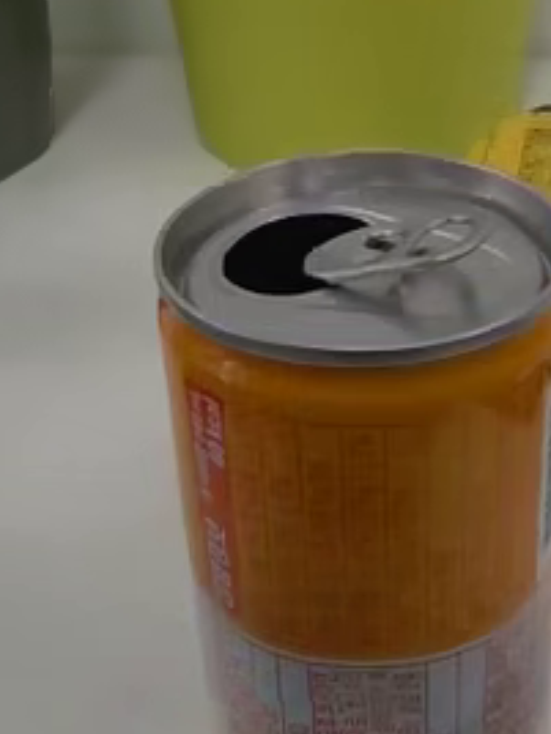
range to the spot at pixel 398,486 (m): 0.123
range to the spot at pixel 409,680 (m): 0.141
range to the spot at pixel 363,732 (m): 0.148
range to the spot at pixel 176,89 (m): 0.564
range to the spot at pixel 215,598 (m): 0.147
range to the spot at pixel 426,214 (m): 0.145
